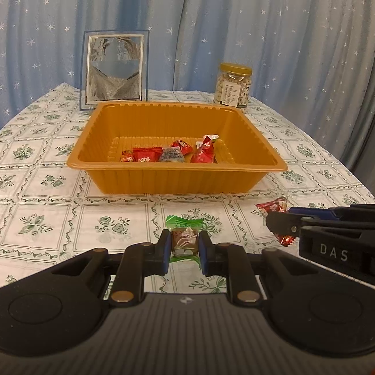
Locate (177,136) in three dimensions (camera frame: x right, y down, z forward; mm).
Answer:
(-20, -100, 412)

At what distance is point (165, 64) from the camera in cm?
68.3

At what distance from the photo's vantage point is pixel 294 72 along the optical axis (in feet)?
2.745

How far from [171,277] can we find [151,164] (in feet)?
0.389

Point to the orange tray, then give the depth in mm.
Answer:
(176, 179), 260 mm

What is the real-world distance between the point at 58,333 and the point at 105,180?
0.224 meters

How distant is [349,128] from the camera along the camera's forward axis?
3.308 feet

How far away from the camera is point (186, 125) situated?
1.329 feet

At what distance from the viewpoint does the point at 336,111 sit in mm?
1023

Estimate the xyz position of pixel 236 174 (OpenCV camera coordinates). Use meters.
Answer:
(0.062, -0.016, 0.264)

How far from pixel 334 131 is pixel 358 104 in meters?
0.248

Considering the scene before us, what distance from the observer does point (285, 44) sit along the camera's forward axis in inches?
29.28

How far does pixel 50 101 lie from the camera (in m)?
0.534

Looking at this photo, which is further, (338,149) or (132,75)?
(338,149)

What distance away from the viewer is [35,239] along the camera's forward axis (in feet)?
0.647

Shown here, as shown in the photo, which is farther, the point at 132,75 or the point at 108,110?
the point at 132,75

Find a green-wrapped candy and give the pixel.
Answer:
(184, 230)

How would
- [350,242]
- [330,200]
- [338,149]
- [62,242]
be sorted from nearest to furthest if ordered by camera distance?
[350,242] < [62,242] < [330,200] < [338,149]

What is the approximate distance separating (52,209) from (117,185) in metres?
0.094
